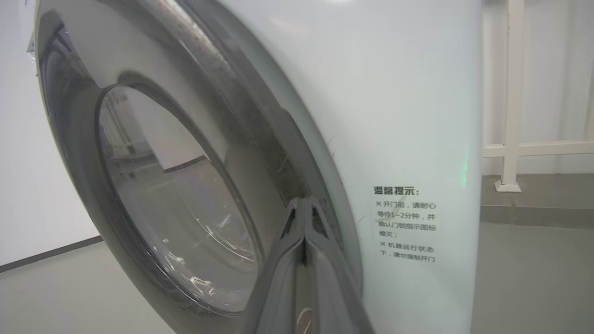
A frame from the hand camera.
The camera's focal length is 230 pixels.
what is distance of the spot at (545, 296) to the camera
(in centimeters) Around 53.4 centimeters
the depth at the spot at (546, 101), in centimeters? Around 66.0 centimeters
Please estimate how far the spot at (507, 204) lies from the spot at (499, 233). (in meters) Around 0.114 meters
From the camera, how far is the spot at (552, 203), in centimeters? Around 72.8 centimeters
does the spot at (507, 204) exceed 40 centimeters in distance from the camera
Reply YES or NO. YES
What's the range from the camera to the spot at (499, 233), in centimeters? Around 76.1 centimeters
